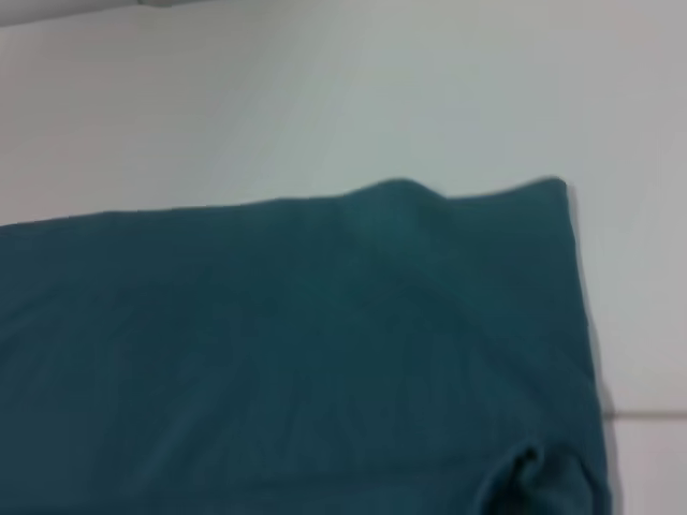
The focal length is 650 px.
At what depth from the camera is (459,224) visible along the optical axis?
1.423 ft

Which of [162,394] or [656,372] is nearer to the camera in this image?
[656,372]

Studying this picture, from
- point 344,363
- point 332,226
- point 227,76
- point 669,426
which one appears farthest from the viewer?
point 227,76

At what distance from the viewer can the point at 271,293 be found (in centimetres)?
42.8

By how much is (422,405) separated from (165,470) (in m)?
0.143

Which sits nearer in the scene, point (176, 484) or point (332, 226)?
point (176, 484)

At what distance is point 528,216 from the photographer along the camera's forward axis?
0.425 meters

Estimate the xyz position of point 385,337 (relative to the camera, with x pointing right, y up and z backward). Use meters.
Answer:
(0.021, -0.046, -0.381)

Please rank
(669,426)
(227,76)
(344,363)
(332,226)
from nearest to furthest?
(669,426) → (344,363) → (332,226) → (227,76)

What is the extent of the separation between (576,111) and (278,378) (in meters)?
0.302

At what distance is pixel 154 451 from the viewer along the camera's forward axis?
14.31 inches

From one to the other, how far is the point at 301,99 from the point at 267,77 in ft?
0.208

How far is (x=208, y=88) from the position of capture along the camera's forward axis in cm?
64.7

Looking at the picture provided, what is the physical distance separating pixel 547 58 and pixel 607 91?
2.86 inches

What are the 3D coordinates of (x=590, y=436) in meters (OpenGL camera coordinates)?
(0.114, -0.083, -0.310)

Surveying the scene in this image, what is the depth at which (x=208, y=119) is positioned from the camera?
605 millimetres

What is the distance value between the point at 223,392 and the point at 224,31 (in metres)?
0.492

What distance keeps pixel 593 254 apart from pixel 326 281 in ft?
0.540

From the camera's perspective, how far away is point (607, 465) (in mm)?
300

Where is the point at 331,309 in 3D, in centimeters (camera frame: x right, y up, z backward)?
(-1.2, -3.1, -40.6)

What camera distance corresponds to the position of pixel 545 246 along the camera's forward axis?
1.326 feet

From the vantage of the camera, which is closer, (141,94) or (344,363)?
(344,363)

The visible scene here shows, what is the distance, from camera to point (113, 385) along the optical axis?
1.325 ft
